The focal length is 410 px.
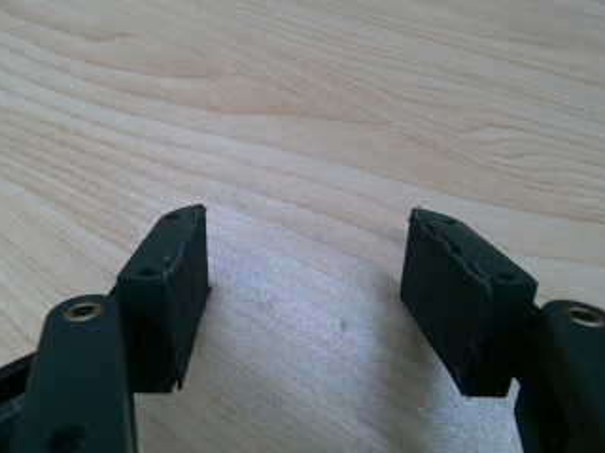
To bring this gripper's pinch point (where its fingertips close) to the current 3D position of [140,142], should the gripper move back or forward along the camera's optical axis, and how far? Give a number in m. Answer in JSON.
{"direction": "forward", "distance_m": 0.023}

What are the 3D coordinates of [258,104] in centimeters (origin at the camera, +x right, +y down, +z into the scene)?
(-1.7, -4.5, 15.1)

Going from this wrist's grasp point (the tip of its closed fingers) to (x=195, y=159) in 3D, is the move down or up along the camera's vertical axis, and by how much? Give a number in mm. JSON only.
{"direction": "up", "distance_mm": 28}

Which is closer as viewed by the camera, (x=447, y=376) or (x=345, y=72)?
(x=447, y=376)

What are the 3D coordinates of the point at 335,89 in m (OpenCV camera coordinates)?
(0.012, -0.053, 0.159)

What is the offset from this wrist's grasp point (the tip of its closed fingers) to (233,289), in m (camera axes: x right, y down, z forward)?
(-0.019, 0.010, -0.007)

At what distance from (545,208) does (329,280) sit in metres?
0.07

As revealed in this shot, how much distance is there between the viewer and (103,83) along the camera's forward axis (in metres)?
0.15

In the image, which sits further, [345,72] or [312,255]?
[345,72]

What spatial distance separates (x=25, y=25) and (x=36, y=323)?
5.91 inches

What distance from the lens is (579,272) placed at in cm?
11.7

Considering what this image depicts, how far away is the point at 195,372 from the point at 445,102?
0.13 m

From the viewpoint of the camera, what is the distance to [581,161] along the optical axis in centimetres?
14.3

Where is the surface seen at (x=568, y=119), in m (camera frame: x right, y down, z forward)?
(0.096, -0.039, 0.156)

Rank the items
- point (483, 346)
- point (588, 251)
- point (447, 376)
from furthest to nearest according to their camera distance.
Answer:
point (588, 251), point (447, 376), point (483, 346)

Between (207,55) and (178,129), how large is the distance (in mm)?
46

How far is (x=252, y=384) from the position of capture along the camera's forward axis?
3.65 inches

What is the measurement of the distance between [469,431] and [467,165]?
82 mm

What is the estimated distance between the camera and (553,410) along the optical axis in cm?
6.3

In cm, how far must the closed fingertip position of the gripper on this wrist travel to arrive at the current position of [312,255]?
0.3

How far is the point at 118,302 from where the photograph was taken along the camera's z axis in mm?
64

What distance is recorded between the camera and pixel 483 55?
0.18 meters

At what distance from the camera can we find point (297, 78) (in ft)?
0.53

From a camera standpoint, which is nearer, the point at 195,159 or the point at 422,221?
the point at 422,221

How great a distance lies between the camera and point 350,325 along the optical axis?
103 mm

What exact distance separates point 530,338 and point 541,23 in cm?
18.4

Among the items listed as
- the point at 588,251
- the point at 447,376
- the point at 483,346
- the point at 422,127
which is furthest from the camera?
the point at 422,127
